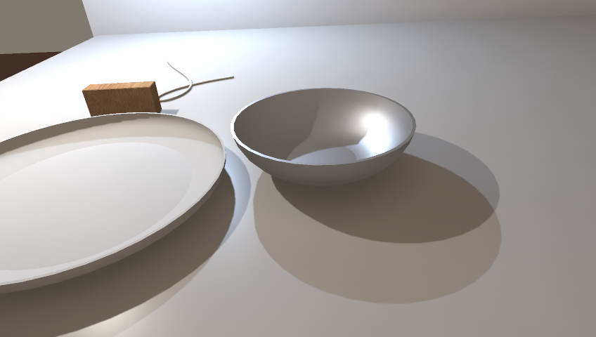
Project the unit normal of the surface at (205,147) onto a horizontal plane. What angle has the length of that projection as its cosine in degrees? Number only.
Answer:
64
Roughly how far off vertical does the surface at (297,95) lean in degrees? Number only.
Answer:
16
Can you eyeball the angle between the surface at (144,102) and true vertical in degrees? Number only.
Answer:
0
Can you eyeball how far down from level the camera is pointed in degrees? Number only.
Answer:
31
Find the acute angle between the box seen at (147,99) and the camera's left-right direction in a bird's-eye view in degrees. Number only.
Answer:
3
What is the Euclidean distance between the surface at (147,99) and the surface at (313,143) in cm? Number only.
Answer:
23.8
